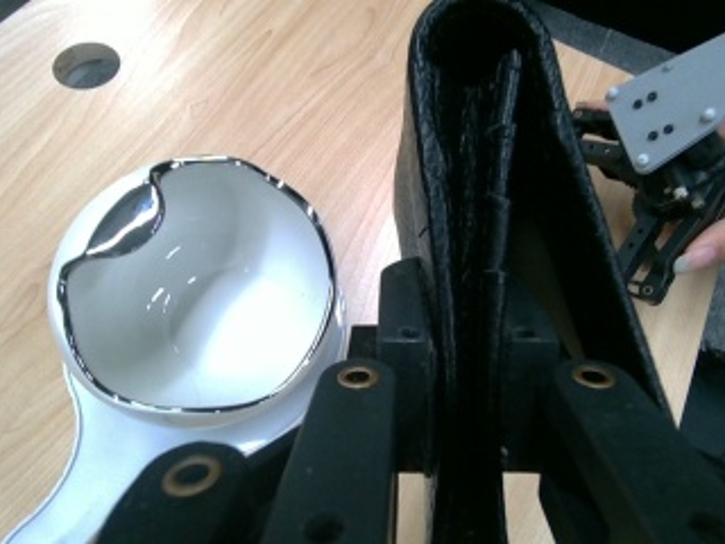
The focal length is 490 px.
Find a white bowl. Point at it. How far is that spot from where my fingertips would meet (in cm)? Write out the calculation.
Where the fingertips would meet: pixel (438, 304), depth: about 11.4 cm
White bowl: pixel (198, 313), depth: about 30.0 cm
Ahead = object depth - fingertip depth = 30.0 - 11.4 = 18.6 cm
Right of the fingertips: about -13.1 cm
Down from the fingertips: about 1.8 cm
Straight-line distance = sqrt(ahead^2 + right^2 + down^2) = sqrt(18.6^2 + (-13.1)^2 + 1.8^2) = 22.8 cm
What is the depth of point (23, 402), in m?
0.286
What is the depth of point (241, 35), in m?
0.416
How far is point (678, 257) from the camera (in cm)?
28.6
